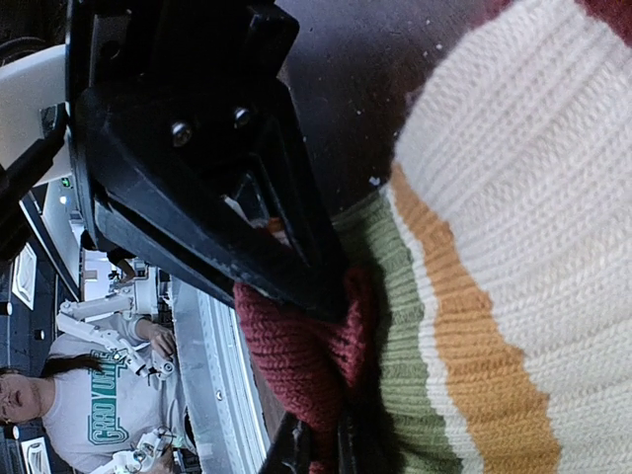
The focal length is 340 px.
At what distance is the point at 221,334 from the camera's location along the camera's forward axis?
0.870ft

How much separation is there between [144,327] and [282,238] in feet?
3.479

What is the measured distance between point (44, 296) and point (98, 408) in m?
2.571

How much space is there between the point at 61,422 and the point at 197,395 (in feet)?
2.521

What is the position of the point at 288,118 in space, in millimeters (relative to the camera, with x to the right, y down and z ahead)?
(-10, -37, 103)

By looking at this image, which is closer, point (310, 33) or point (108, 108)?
point (108, 108)

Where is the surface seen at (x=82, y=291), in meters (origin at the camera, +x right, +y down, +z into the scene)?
(-2.308, 0.552, 2.646)

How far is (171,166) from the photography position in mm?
73

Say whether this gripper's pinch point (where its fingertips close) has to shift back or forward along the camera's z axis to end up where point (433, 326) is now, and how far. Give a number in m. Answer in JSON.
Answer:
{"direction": "back", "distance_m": 0.029}

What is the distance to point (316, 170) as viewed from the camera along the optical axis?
0.407 ft

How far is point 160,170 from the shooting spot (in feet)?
0.232

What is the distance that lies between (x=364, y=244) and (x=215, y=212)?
4.0cm

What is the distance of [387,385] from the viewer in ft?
0.239

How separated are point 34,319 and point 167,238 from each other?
352.0 cm

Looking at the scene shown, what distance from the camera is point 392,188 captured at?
84mm

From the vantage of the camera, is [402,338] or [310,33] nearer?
[402,338]

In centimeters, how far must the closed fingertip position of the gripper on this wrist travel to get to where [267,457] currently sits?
3.4

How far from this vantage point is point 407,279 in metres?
0.073

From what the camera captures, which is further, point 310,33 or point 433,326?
point 310,33

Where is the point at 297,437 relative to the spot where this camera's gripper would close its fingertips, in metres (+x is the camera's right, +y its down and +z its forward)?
(-0.007, -0.007, -0.023)

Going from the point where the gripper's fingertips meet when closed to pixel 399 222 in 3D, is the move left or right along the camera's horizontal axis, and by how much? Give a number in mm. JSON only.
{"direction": "right", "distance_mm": 17}

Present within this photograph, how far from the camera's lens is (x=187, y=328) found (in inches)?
18.05

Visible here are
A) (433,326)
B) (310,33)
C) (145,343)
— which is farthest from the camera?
(145,343)

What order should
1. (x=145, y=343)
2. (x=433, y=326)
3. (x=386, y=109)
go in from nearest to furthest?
(x=433, y=326) → (x=386, y=109) → (x=145, y=343)

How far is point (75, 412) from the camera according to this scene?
2.459 feet

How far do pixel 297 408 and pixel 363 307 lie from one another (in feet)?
0.099

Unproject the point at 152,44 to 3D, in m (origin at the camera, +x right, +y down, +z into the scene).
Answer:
(-0.048, -0.054, 0.076)
